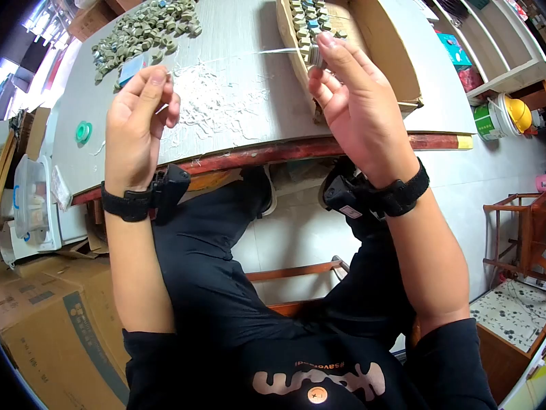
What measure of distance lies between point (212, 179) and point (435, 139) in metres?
0.79

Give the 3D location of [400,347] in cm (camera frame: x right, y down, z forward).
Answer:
(27.4, 31.8, 31.9)

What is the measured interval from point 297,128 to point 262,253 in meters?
0.74

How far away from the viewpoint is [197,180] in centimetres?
80.2

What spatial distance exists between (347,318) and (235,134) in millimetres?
362

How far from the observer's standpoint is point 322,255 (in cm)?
95.2

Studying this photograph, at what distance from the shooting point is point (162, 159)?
0.34 meters

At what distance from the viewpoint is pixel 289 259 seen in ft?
3.22

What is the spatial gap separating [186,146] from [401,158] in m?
0.33

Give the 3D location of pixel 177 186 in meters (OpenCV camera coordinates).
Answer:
(-0.111, -0.021, 0.226)

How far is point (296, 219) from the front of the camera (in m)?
0.98

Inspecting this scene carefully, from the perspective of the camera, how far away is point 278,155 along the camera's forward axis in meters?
0.36

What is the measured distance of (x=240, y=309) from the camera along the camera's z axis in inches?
12.56

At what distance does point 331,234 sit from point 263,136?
73.4 cm

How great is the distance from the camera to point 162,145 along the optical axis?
33.6 centimetres

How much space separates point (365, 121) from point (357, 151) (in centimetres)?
3.7

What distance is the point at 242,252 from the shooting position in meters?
0.90

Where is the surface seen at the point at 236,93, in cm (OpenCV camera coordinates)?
(-6.8, -19.7, 33.3)
